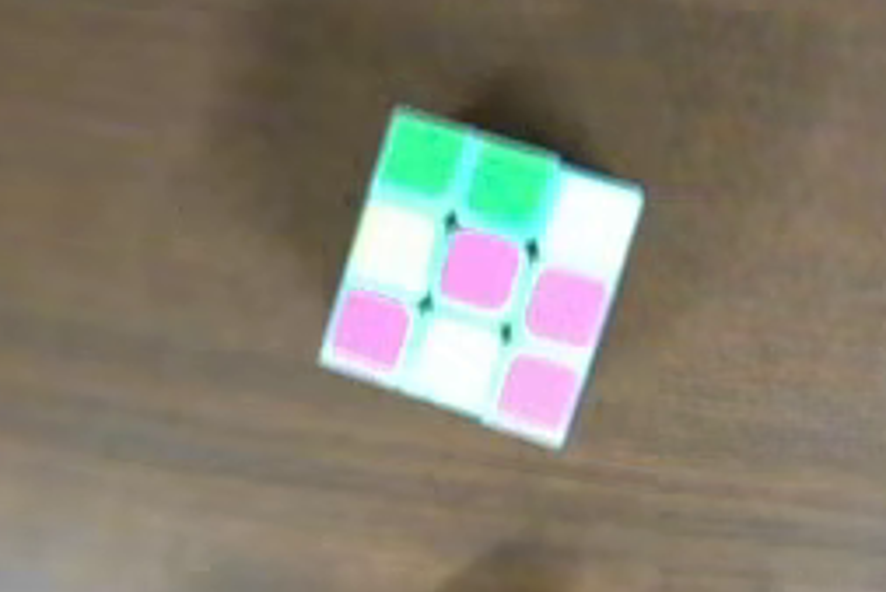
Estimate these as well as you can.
To fit around the multicoloured block at (492, 229), the fingers should spread 55 millimetres.
The range from the camera to the multicoloured block at (492, 229) is 240 millimetres.
